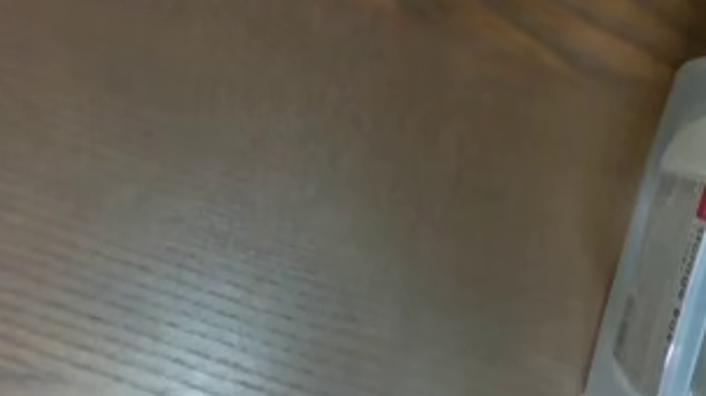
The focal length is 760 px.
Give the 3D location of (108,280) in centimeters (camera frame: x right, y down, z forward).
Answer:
(-9.5, 3.3, 31.7)

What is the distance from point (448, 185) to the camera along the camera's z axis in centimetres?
31.4

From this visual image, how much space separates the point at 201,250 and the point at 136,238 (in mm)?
25

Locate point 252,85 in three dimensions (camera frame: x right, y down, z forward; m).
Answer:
(-0.038, -0.044, 0.307)

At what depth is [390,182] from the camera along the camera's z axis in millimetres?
313

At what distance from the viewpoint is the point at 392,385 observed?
0.325 m

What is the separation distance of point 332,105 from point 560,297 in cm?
12.7

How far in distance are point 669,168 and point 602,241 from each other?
4.9cm

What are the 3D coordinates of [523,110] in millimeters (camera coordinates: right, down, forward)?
(71, -36, 310)

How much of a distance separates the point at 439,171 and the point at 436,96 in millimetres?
31

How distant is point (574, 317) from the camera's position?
32.3cm

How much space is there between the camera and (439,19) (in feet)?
1.000

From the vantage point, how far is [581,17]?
0.305m

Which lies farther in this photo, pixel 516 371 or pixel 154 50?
pixel 516 371

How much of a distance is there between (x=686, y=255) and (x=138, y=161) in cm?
20.8

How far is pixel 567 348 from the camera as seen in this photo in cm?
32.5

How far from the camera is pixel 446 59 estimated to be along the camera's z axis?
0.307 metres

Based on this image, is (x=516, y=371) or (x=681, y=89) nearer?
(x=681, y=89)

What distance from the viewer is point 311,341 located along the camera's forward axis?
0.322 m

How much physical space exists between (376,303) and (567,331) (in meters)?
0.085
